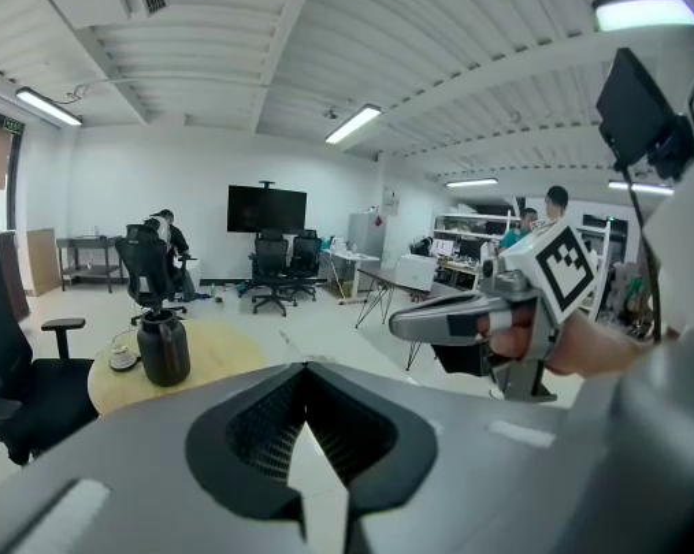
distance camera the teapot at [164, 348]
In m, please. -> Approx. 0.370 m
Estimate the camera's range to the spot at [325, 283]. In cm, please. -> Approx. 418.5 cm
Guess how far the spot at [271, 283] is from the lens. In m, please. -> Approx. 2.593 m
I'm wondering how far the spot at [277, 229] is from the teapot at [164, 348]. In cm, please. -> Approx. 286.7 cm
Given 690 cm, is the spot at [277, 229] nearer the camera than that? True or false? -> True
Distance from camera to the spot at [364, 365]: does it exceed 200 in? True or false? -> False
